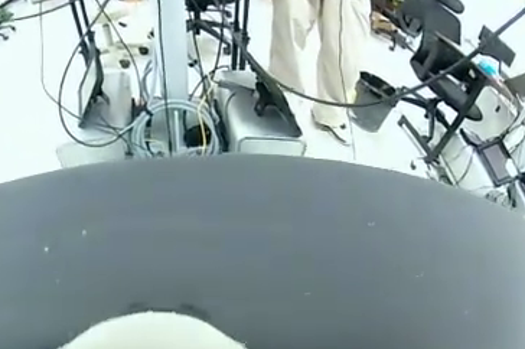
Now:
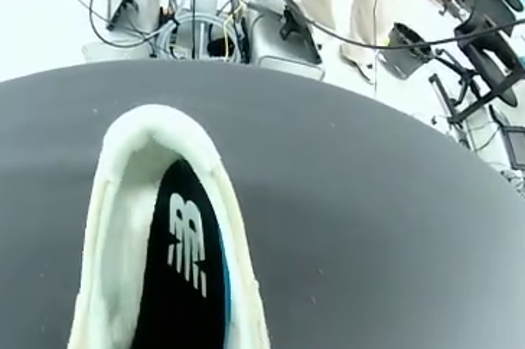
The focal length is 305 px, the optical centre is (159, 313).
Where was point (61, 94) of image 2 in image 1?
[4, 222]
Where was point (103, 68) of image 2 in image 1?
[56, 179]
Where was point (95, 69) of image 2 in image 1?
[47, 182]
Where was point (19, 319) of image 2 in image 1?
out of view
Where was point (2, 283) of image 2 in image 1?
out of view
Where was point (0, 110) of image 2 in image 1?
out of view
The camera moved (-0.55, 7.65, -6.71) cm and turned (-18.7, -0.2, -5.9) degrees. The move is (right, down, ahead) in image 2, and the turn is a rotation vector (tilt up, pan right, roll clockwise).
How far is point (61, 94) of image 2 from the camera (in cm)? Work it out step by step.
In image 1: (4, 222)
Lens distortion: too large to triangulate
Depth by eye: about 22.5 cm
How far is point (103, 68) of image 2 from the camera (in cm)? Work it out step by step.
In image 1: (56, 179)
Lens distortion: too large to triangulate
Depth by eye: about 22.2 cm
